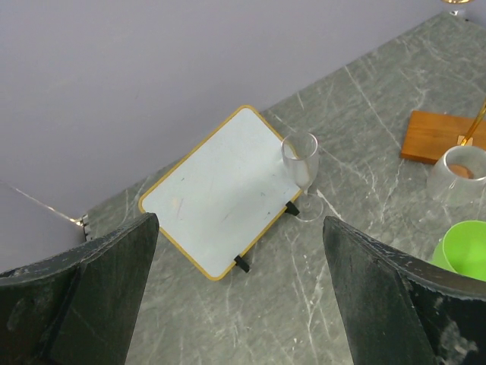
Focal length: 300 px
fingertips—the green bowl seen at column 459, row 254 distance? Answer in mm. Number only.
416
